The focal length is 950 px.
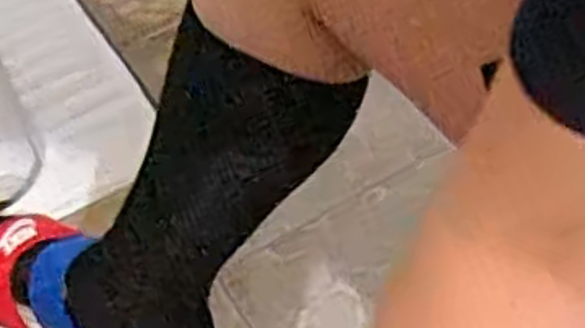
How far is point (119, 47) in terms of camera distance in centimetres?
96.1

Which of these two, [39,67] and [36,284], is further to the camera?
[39,67]

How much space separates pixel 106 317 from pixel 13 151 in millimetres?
417

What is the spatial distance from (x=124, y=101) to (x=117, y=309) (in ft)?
0.985

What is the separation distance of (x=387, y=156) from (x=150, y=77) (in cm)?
25.5

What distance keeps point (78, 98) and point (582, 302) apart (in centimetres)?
65.5

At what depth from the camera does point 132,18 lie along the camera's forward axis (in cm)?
98.4

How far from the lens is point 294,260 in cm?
80.8

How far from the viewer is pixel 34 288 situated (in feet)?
2.254

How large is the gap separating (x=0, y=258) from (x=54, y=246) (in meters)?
0.053

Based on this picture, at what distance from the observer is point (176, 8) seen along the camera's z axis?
98.5 cm

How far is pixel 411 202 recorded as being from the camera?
0.385 metres

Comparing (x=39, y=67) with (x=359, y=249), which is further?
(x=39, y=67)

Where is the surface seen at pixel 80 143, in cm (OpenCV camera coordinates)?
(-20.2, -1.9, 89.7)

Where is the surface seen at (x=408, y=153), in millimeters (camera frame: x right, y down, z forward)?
(102, -10, 859)

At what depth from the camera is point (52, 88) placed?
0.936 m

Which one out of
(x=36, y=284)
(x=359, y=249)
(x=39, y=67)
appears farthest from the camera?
(x=39, y=67)

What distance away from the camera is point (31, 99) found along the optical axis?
93.7 centimetres

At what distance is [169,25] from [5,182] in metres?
0.244

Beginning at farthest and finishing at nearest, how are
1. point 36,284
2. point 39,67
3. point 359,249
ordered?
point 39,67 → point 359,249 → point 36,284

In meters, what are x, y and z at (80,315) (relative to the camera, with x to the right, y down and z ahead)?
(-0.151, 0.108, 0.678)

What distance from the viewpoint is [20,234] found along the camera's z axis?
738 millimetres
